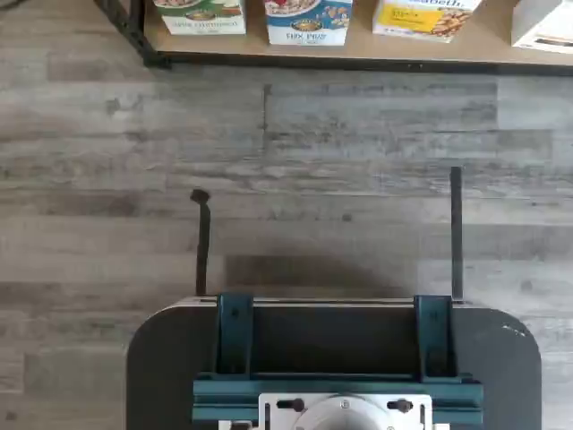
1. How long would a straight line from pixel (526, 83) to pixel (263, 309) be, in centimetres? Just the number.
67.5
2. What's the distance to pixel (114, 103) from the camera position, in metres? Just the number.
1.004
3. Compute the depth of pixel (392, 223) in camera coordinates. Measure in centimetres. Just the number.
98.7
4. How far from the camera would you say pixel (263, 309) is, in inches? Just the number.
25.9
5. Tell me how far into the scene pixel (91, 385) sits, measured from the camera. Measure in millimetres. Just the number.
993
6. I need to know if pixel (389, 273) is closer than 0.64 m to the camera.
No.
